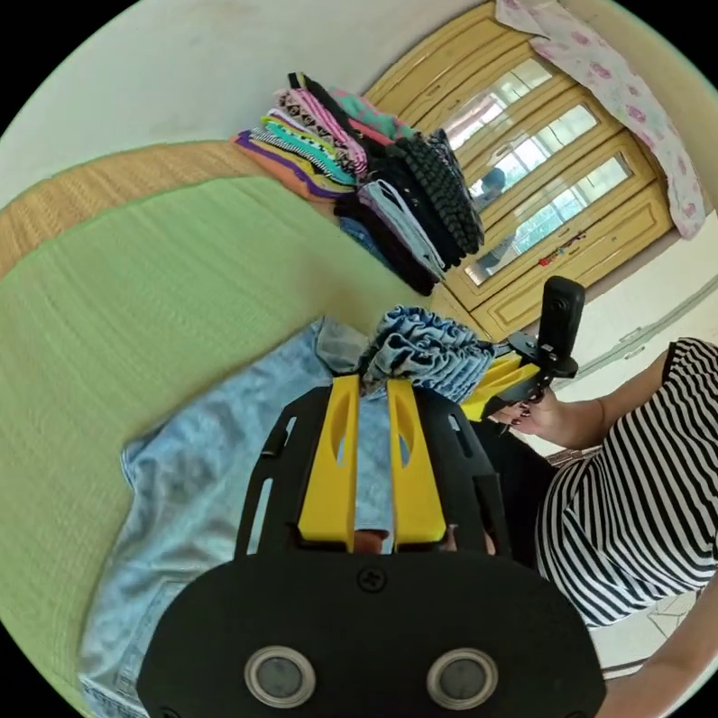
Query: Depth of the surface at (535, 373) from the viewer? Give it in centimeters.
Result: 19.1 centimeters
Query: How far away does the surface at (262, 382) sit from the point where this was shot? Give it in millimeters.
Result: 335 millimeters
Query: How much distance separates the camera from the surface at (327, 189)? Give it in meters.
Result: 0.749 meters
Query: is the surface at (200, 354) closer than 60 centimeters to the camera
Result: yes
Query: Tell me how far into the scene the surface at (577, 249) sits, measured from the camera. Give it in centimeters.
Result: 124.6 centimeters
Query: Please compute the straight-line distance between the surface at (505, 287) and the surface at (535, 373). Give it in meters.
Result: 1.769 meters
